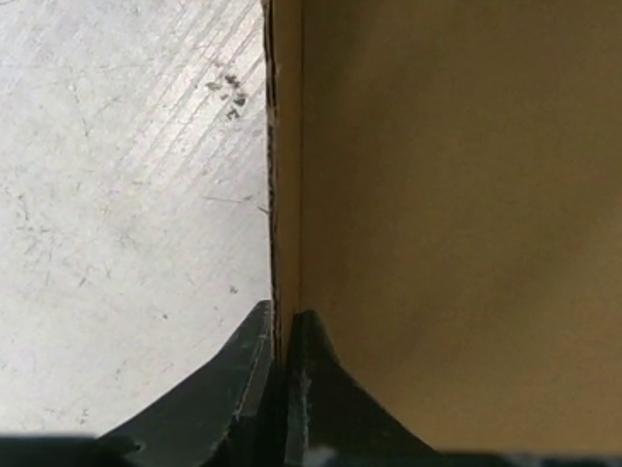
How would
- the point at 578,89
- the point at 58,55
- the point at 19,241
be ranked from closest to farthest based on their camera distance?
the point at 578,89
the point at 58,55
the point at 19,241

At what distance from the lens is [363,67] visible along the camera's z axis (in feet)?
0.51

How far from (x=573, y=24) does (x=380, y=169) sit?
54 mm

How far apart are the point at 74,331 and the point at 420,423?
108mm

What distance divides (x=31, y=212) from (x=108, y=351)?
48mm

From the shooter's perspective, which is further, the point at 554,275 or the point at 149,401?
the point at 149,401

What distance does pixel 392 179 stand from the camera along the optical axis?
16.5cm

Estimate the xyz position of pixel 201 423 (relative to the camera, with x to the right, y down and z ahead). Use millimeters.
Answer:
(-13, 23, 82)

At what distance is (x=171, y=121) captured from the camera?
17.8 centimetres

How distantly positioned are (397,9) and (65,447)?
136 mm

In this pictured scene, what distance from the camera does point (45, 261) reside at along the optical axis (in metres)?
0.20

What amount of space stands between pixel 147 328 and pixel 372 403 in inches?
4.94

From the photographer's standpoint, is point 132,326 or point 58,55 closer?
point 58,55

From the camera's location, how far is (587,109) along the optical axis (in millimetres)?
154

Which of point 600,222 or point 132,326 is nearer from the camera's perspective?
point 600,222

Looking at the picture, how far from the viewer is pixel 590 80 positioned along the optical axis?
0.498ft

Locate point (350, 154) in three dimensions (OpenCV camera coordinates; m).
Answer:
(0.009, -0.019, 0.164)

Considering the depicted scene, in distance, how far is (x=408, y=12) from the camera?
0.15 m

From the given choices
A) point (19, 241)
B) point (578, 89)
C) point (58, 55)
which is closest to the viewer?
point (578, 89)

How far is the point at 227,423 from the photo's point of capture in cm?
8.2

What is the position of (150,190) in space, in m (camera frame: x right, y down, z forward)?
(-0.044, -0.012, 0.186)

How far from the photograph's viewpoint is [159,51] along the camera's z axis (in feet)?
0.56

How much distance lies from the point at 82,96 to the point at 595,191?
0.13 metres
